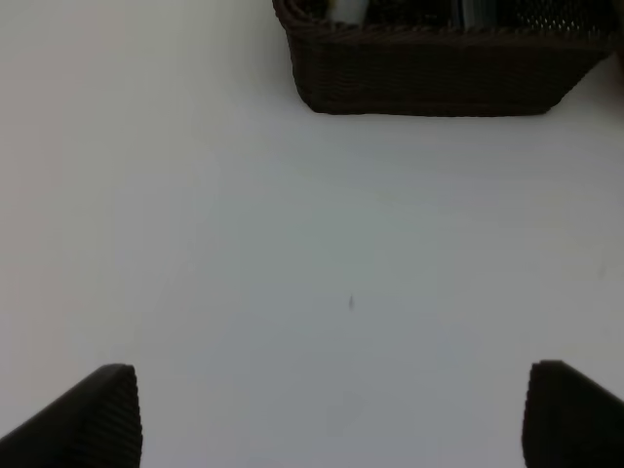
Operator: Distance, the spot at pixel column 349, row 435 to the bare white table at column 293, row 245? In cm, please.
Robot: 14.5 cm
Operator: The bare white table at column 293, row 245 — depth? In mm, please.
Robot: 438 mm
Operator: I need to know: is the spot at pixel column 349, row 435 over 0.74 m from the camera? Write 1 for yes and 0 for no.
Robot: 0
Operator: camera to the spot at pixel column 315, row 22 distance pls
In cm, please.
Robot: 42.3 cm
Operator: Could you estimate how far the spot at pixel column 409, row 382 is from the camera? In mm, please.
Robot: 381 mm
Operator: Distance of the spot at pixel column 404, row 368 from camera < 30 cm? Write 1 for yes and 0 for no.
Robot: 0
